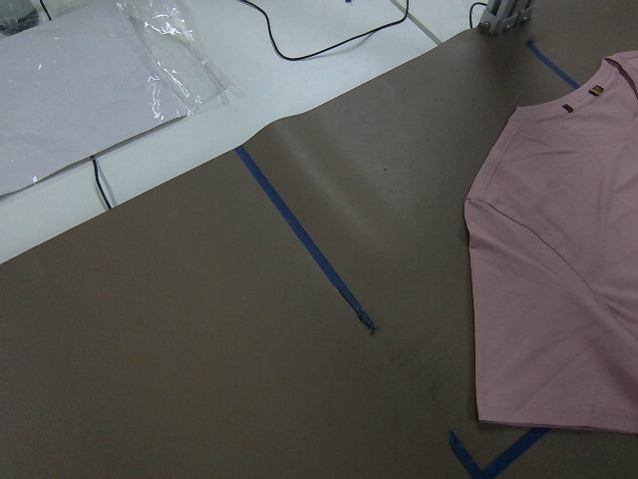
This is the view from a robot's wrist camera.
Taking depth into account, what's the distance between point (28, 96) and point (336, 204)?
(A) 1114 mm
(B) 511 mm
Answer:
(B) 511 mm
what is distance of point (487, 172) to the camera
(A) 511 mm
(B) 746 mm
(C) 351 mm
Answer:
(A) 511 mm
Can you see whether point (336, 204) or point (145, 392) is farther from the camera?
(A) point (145, 392)
(B) point (336, 204)
Answer:
(B) point (336, 204)
Based on this photo, what's the distance between point (145, 392) and point (485, 164)?
(A) 785 mm
(B) 416 mm
(C) 221 mm
Answer:
(B) 416 mm
For this image, is point (267, 258) less than 300 mm away from the camera?
(A) Yes
(B) No
Answer:
(B) No
does point (216, 121) sit further than 500 mm away from the lens
(A) Yes
(B) No
Answer:
(A) Yes
how far is point (487, 172) from point (216, 121) in real life
(A) 382 mm
(B) 597 mm
Answer:
(A) 382 mm
